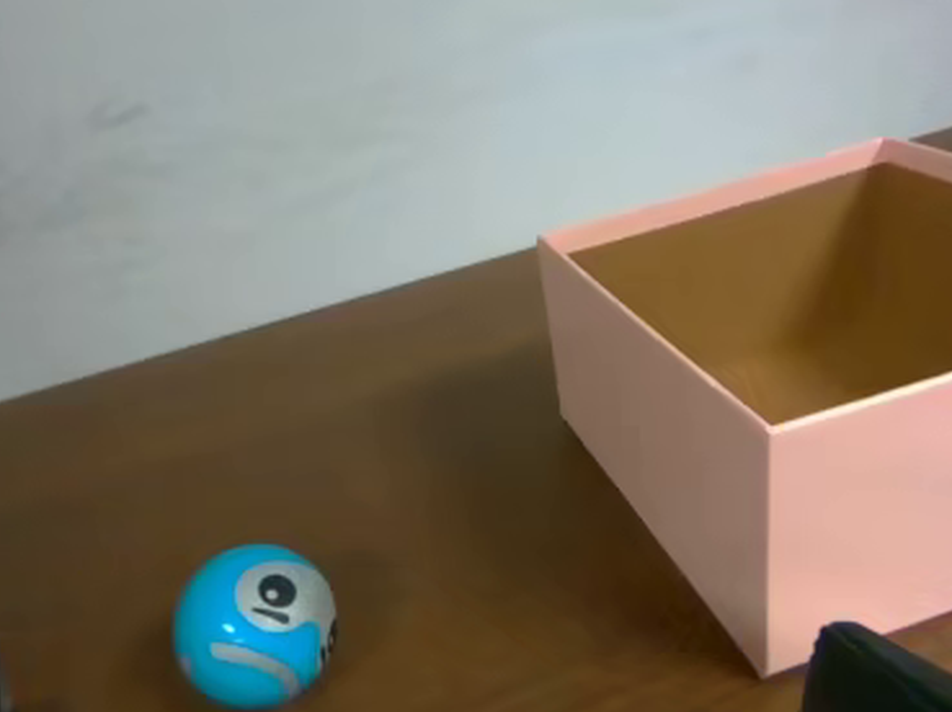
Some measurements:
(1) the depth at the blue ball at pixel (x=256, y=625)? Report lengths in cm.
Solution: 28.6
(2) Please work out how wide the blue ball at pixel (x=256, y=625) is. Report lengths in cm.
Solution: 5.6
